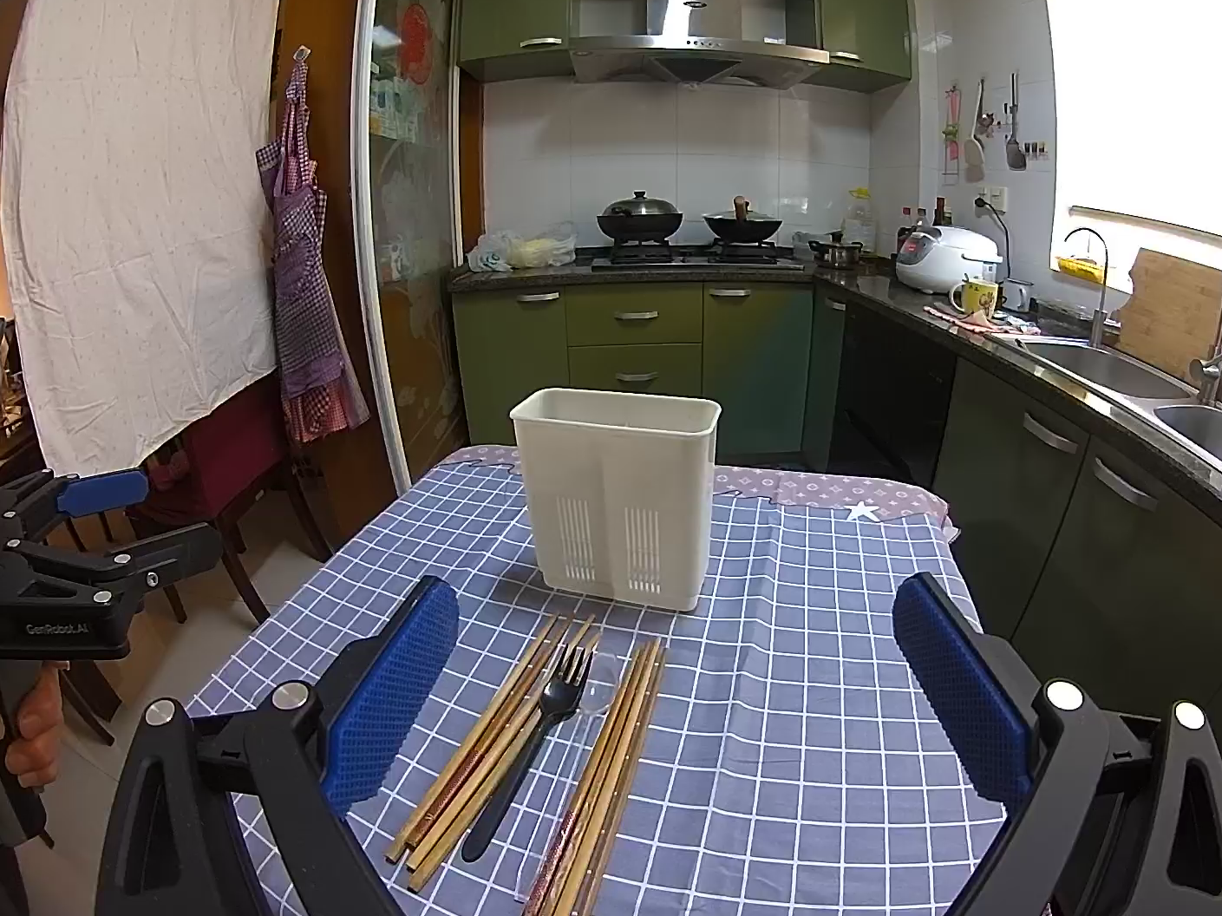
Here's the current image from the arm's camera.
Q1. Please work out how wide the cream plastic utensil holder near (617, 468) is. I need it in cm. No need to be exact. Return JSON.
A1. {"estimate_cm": 14}

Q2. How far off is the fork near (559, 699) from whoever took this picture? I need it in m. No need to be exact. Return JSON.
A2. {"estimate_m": 0.32}

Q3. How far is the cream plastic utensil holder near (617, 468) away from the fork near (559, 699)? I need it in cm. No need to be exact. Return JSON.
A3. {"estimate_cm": 16}

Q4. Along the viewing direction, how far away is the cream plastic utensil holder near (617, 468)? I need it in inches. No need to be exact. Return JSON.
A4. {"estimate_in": 14}

